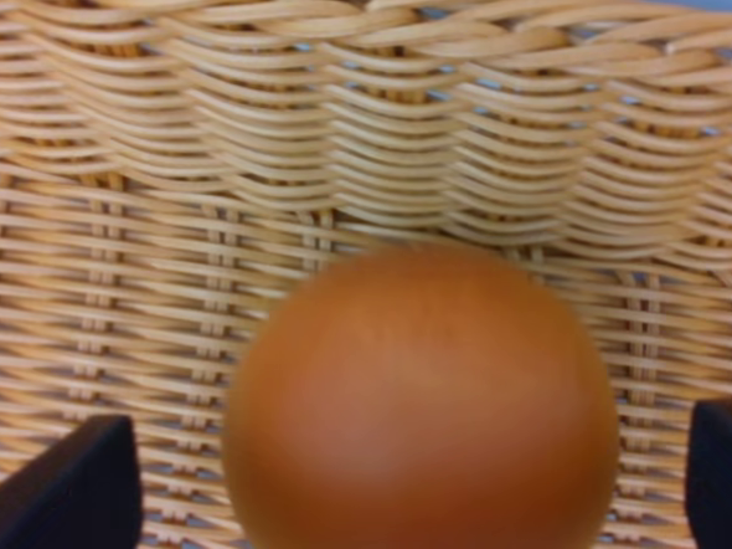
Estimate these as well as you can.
Q1. In this image, is the tan basket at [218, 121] less than 4 cm from the tips of the fingers? (Y/N)
A1. N

